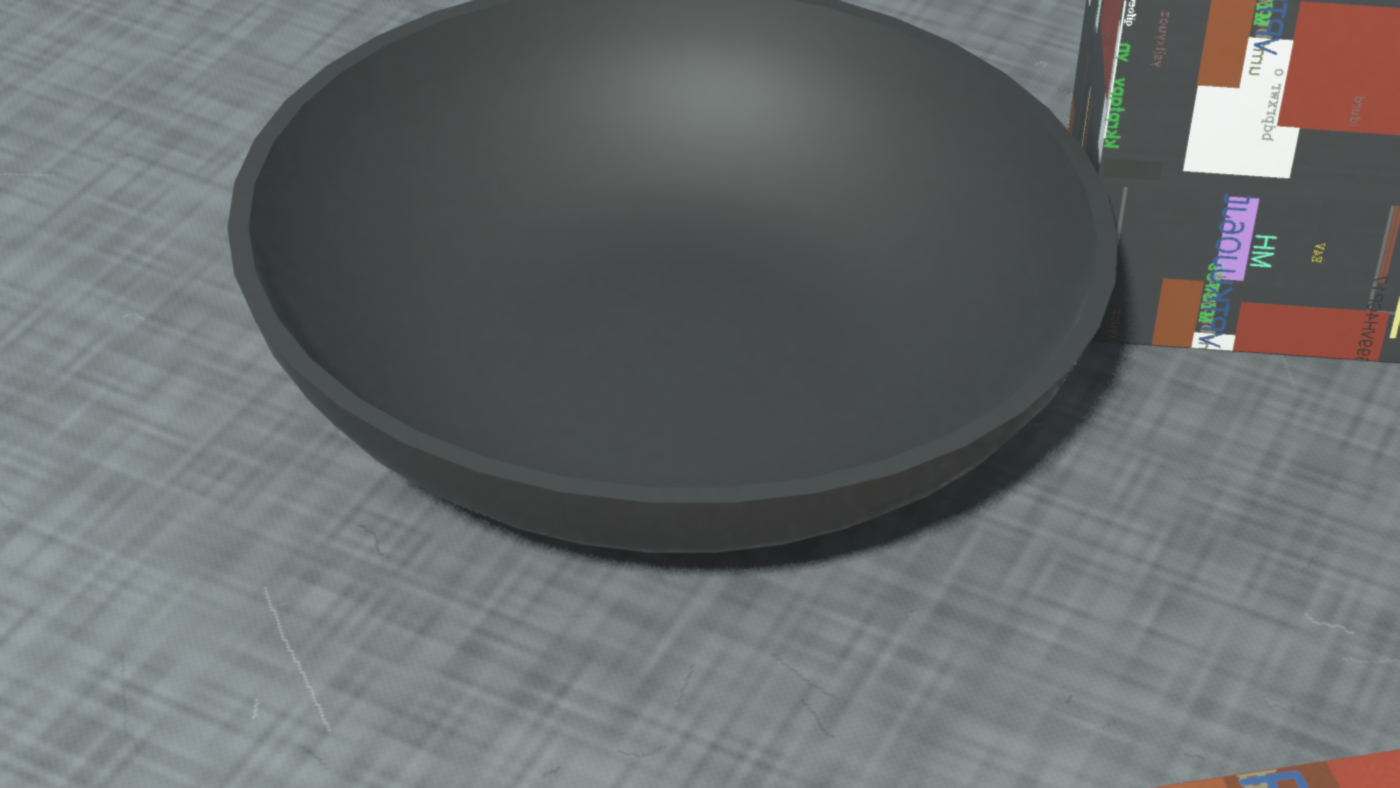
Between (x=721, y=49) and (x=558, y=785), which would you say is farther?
(x=721, y=49)

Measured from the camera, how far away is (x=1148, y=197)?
0.43m

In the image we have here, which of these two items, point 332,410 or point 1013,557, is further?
point 1013,557

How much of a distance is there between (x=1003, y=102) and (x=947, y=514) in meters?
0.07

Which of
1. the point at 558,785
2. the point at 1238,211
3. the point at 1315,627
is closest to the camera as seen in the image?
the point at 558,785

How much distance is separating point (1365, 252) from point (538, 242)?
129mm

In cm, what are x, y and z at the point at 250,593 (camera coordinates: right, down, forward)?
(-6.3, 2.8, 40.2)

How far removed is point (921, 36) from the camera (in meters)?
0.46

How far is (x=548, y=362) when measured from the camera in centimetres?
43.8

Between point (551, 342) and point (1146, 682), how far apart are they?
0.11 meters

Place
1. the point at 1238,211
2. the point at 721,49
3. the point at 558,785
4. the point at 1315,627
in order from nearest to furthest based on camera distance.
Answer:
the point at 558,785
the point at 1315,627
the point at 1238,211
the point at 721,49

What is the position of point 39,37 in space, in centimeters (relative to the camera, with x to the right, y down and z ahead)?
(-11.6, -6.3, 50.9)

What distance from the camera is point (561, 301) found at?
1.475 ft

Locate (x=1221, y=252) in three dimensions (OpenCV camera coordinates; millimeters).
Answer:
(79, -22, 440)

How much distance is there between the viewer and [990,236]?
446 millimetres

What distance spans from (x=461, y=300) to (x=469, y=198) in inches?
0.77

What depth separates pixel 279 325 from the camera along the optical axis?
1.299 feet

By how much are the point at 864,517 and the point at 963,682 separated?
0.03 m

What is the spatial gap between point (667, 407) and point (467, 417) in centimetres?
3.0

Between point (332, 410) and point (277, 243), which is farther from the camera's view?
point (277, 243)

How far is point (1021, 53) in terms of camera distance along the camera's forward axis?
1.696 feet

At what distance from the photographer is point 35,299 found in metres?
0.45

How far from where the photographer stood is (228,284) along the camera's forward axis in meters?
0.46
